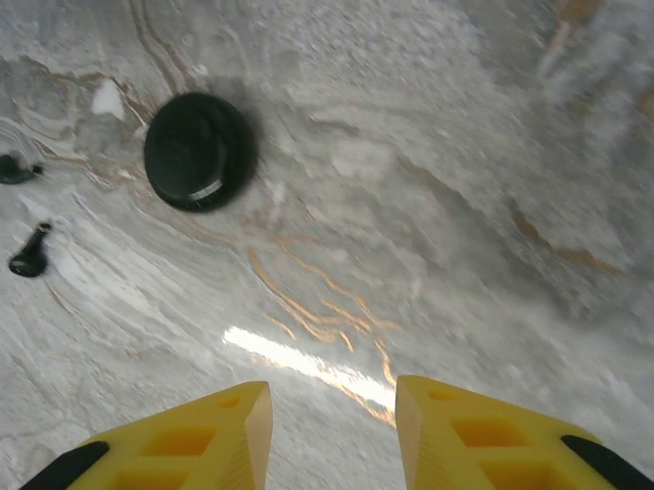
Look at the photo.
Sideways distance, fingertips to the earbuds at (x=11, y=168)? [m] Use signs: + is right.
-0.177
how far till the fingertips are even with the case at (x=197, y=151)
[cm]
8.8
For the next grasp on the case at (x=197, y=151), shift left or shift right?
left
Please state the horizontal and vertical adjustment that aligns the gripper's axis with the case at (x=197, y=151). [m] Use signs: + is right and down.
-0.053, -0.037
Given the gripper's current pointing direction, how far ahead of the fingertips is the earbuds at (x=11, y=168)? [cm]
14.6
